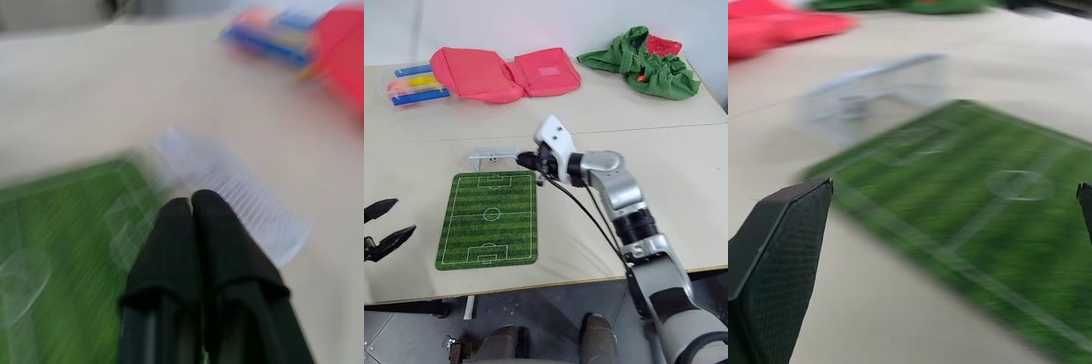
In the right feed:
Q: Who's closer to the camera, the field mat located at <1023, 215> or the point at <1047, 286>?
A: I'd say the point at <1047, 286>.
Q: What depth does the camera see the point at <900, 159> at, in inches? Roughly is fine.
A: It's 10in away.
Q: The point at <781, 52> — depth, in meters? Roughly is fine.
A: About 0.50m from the camera.
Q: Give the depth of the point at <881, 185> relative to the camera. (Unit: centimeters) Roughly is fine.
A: Roughly 24cm.
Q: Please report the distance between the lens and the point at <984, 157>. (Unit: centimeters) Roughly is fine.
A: 27cm or so.
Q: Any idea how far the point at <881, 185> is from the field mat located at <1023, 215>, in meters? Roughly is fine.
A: I'd say 0.09m.
